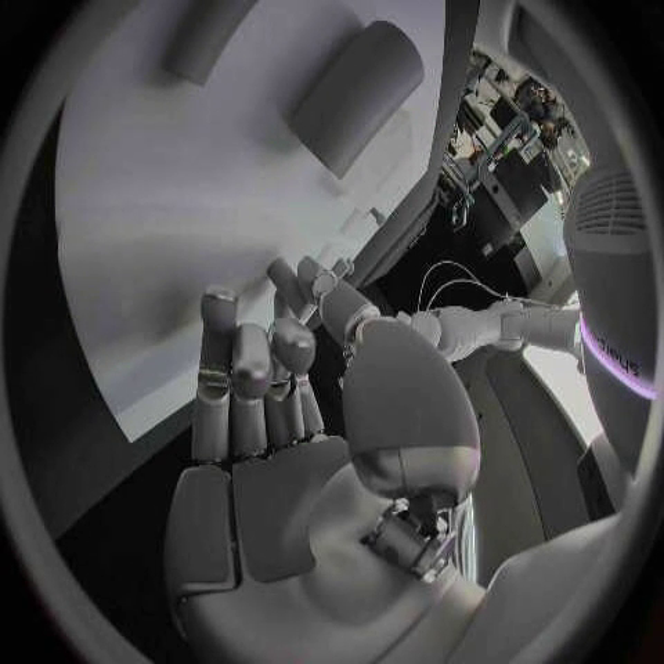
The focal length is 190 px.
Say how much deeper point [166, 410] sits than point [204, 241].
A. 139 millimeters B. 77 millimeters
B
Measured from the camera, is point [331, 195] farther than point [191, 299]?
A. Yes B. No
A
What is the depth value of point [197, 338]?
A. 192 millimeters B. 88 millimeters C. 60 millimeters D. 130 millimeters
D
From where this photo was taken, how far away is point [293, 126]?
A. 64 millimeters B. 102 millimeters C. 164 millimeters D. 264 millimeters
A
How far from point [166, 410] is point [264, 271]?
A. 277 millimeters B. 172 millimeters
B
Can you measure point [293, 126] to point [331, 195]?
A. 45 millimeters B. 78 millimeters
B
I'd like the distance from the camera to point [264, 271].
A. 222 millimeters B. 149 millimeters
B
